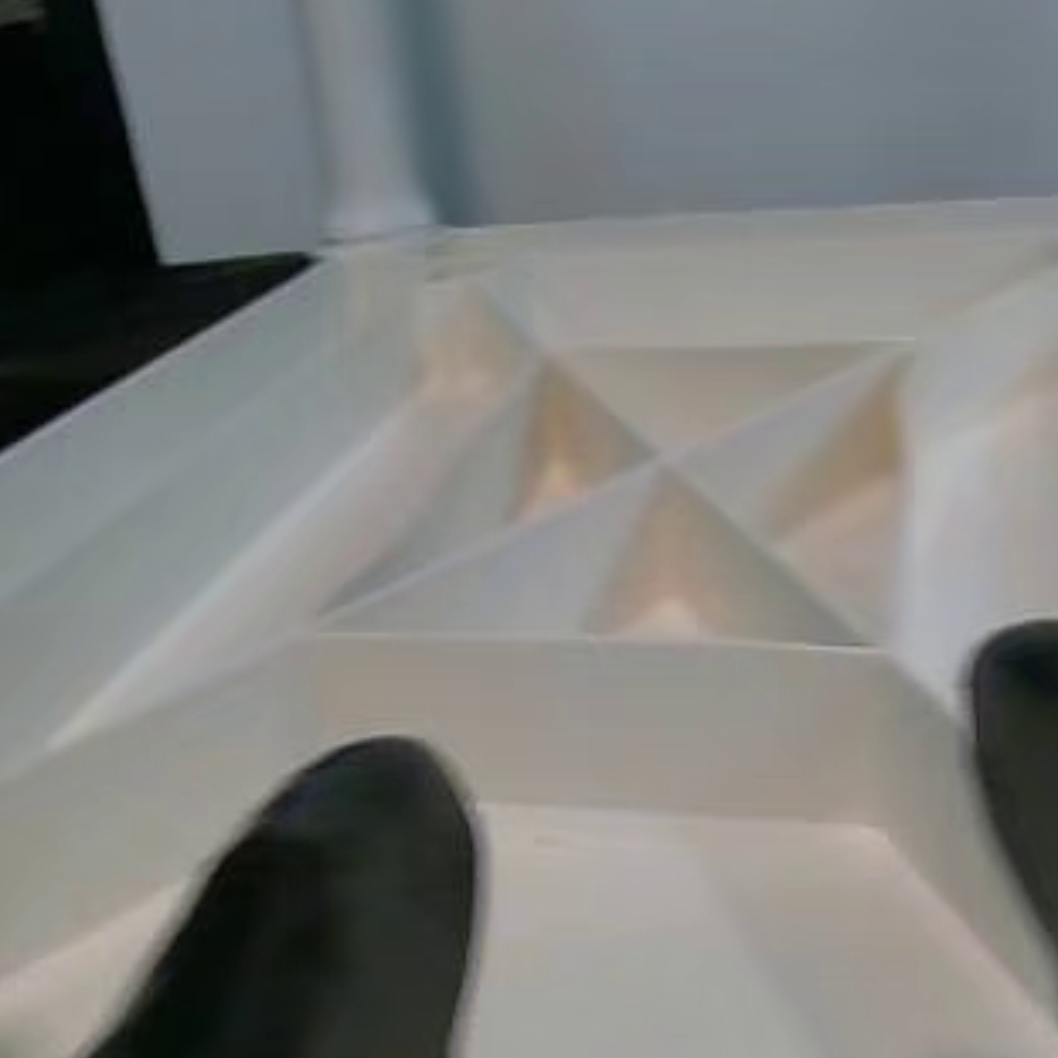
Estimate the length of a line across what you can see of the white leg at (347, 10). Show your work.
Actual size ≈ 3.9 cm
Endpoints: (299, 17), (397, 4)
Size in pixels = √((397 - 299)² + (17 - 4)²) = 99 px
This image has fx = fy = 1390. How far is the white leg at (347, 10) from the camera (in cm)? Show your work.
Depth = focal length × actual size / size in pixels = 1390 × 3.9 / 99 = 54.8 cm
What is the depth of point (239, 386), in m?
0.41
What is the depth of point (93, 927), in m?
0.23
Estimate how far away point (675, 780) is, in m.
0.24
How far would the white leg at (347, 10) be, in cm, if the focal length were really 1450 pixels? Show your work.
Depth = focal length × actual size / size in pixels = 1450 × 3.9 / 99 = 57.1 cm
